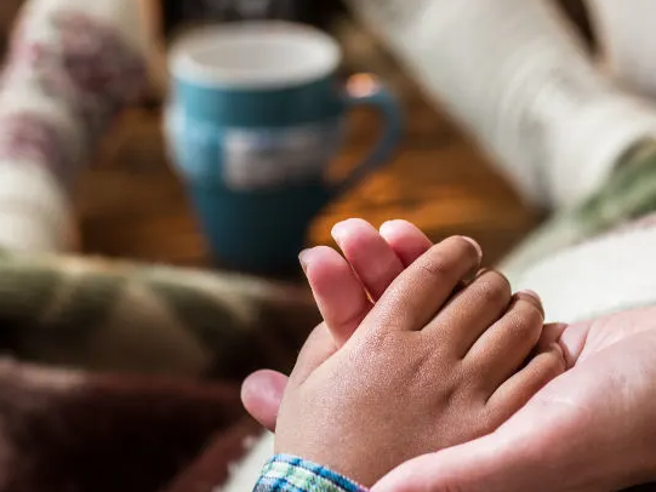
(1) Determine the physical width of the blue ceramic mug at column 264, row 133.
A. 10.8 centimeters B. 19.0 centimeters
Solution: A
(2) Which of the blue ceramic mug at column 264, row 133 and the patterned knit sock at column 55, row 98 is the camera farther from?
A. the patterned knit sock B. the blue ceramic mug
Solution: A
